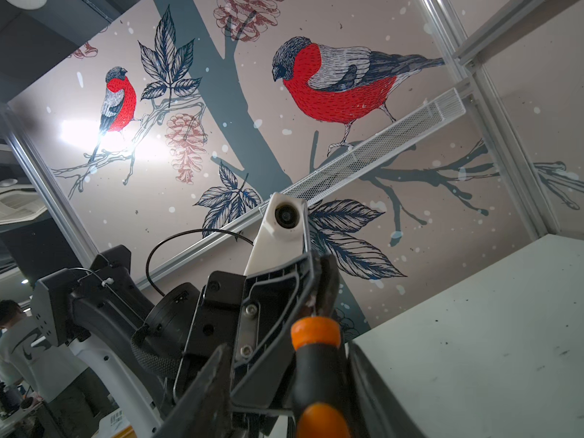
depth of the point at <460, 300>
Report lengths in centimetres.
Roughly 51.5 centimetres.
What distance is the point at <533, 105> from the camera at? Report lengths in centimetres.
Roughly 48.5 centimetres from the viewpoint.
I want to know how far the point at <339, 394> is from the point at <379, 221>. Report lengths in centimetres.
roughly 59.5 centimetres
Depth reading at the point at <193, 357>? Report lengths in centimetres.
It's 14.1 centimetres away.
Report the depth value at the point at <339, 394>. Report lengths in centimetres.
The depth is 7.0 centimetres.
